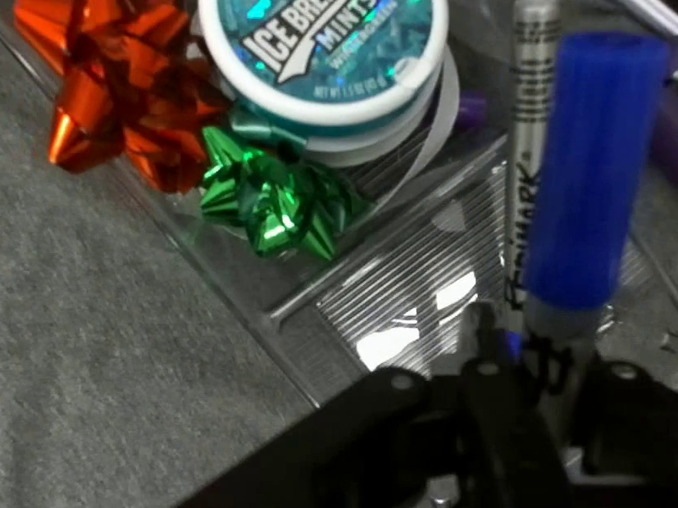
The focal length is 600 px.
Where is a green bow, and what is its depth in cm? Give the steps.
Location: (278, 196)
Endpoints: (203, 176), (341, 231)
Apparent span = √((341 - 203)² + (231 - 176)²) = 149 px
Real span ≈ 5.0 cm
Distance = focal length × real span / apparent span = 600 × 5.0 / 149 = 20.1 cm
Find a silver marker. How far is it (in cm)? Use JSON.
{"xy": [530, 106], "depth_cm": 19.0}
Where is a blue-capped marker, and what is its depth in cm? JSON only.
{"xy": [593, 171], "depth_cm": 11.3}
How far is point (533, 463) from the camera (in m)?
0.09
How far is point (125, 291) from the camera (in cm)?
25.4
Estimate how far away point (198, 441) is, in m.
0.27
